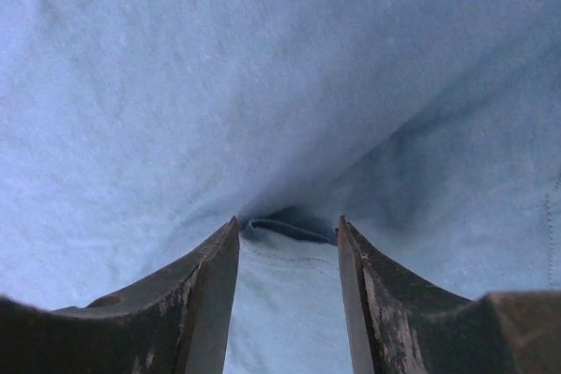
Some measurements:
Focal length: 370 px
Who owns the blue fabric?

Can't tell from the photo.

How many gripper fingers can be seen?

Two gripper fingers can be seen.

Along the approach axis, how far is the cloth seen at (x=282, y=67) ahead of the jaws? Tell me briefly.

41 millimeters.

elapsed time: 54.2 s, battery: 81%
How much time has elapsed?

The elapsed time is 54.2 s.

Could you tell me how far to the left or right the cloth seen at (x=282, y=67) is from the fingers? Tell me briefly.

1 millimeter left, approximately.

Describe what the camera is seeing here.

Blue fabric fills the view, with soft folds and a few lines of stitching. Two dark gripper fingers reach in from the bottom corners, with a raised fold of the fabric between their tips.

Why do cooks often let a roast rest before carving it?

Resting helps the meat keep more of its juices when it is cut.

